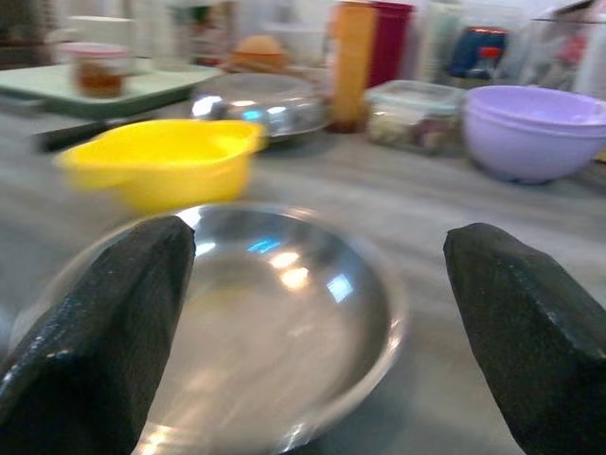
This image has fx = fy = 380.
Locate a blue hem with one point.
This photo doesn't show any blue hem.
